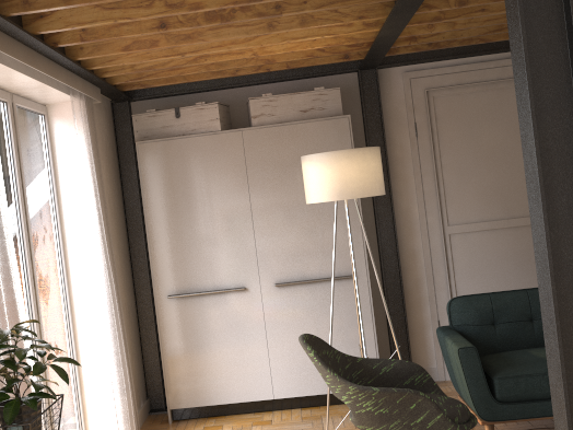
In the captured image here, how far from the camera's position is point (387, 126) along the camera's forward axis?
7320mm

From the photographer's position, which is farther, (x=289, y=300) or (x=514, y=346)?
(x=289, y=300)

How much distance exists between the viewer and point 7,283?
3.81 metres

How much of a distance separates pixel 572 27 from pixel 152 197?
4.57m

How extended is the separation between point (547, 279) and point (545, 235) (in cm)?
12

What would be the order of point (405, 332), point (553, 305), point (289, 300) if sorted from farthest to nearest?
point (405, 332)
point (289, 300)
point (553, 305)

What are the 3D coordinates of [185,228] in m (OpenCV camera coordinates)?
(-0.71, 0.09, 6.76)

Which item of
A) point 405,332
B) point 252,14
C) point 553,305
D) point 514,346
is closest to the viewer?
point 553,305

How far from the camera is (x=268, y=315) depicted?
22.2ft

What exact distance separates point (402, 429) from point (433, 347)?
10.1 ft

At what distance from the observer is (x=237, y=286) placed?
6.77 meters

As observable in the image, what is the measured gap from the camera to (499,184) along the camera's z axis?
732 cm

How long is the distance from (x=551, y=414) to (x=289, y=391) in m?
2.03

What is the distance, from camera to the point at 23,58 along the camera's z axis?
4.41 m

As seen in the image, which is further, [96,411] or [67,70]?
[96,411]

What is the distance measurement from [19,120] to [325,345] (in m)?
2.15

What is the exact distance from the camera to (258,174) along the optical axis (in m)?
6.75

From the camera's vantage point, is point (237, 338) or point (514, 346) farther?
point (237, 338)

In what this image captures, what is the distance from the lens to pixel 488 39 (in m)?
6.79

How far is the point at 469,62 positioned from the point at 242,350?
8.87 ft

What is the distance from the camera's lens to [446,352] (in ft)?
18.9

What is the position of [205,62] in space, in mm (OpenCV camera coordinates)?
(-508, -946, 6010)

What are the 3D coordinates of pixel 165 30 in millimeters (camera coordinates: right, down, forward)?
(-596, -912, 4747)
